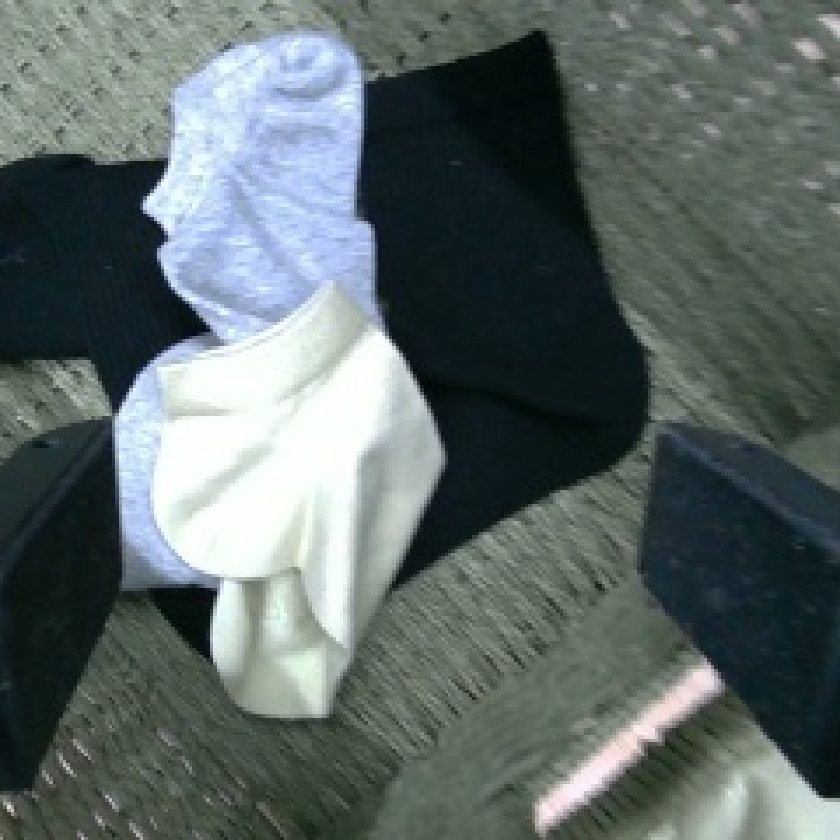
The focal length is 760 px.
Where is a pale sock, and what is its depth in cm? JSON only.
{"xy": [302, 449], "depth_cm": 23.0}
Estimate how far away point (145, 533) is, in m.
0.247
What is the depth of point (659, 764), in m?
0.155
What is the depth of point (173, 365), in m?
0.227
